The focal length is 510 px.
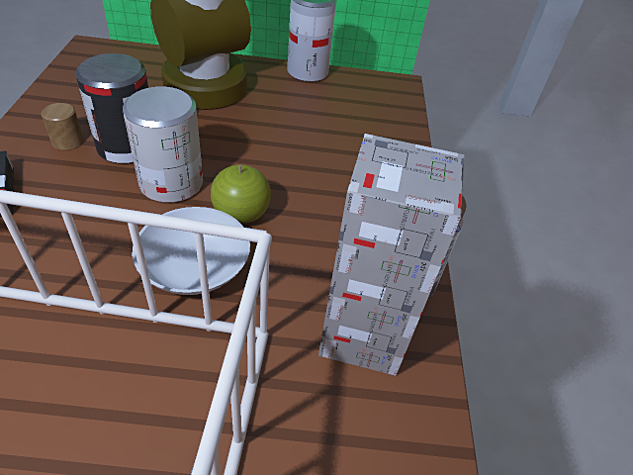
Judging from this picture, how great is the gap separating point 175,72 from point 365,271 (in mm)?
490

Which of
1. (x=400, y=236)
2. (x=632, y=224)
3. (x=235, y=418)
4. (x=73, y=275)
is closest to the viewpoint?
(x=400, y=236)

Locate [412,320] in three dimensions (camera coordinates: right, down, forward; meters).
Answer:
(0.075, 0.064, 0.397)

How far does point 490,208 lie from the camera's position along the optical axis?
64.48 inches

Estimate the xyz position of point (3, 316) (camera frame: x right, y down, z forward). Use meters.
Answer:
(-0.287, 0.072, 0.466)

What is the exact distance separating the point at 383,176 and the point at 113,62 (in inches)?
15.65

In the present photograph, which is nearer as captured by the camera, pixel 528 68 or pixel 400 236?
pixel 400 236

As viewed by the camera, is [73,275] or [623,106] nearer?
[73,275]

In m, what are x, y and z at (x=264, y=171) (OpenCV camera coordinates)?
(-0.065, -0.083, 0.640)

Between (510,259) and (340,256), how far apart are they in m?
1.252

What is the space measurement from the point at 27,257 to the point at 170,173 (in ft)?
0.566

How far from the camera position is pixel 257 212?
548 mm

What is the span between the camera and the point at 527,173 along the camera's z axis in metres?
1.782

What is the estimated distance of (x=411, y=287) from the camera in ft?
1.216

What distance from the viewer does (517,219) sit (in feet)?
5.294

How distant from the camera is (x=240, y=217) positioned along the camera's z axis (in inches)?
21.39

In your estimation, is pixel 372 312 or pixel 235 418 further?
pixel 372 312

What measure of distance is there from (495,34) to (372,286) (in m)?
2.563

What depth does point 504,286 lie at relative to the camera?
1.416 m

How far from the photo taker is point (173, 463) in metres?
0.392

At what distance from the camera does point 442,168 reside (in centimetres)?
34.6

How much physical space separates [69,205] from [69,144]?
0.969 feet

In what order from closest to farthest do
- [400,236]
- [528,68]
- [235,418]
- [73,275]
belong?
[400,236], [235,418], [73,275], [528,68]
